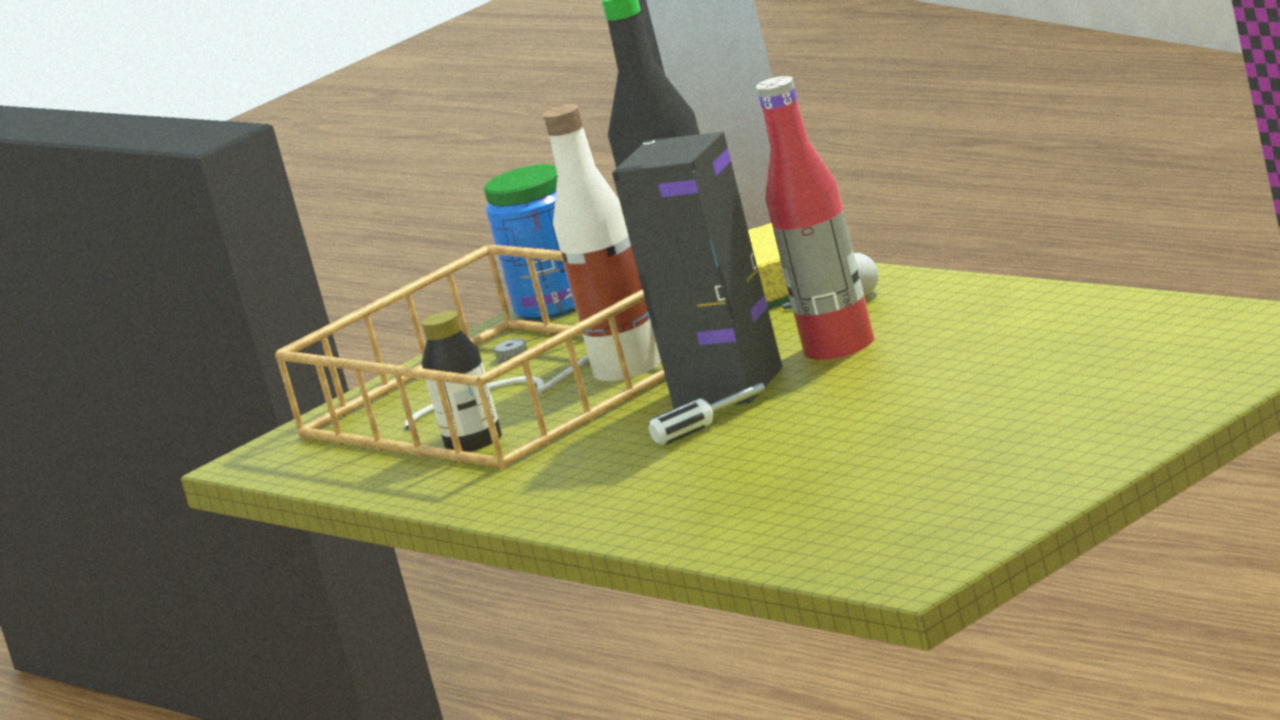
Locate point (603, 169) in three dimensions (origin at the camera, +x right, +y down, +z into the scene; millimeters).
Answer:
(-67, -352, 7646)

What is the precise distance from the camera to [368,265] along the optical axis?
24.388 ft

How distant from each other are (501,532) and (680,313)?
0.840ft

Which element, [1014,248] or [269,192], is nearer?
[269,192]

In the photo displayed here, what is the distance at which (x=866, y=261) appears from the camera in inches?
137.92

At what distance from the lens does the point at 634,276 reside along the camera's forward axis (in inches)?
136.16

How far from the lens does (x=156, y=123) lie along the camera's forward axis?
17.164 feet

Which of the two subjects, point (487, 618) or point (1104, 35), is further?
point (1104, 35)

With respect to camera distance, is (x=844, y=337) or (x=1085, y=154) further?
(x=1085, y=154)

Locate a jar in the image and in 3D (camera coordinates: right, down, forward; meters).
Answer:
(530, 228), at (-0.096, -0.116, 3.646)

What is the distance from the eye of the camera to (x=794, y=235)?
11.017 feet

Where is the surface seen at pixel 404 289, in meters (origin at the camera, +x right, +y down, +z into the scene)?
(-0.204, -0.061, 3.592)

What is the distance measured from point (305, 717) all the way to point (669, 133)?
81.40 inches

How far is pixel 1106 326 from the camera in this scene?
3300mm

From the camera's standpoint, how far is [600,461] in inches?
129.73

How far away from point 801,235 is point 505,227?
1.275 feet

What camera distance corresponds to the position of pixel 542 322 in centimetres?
367.5

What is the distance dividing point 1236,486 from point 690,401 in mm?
2226
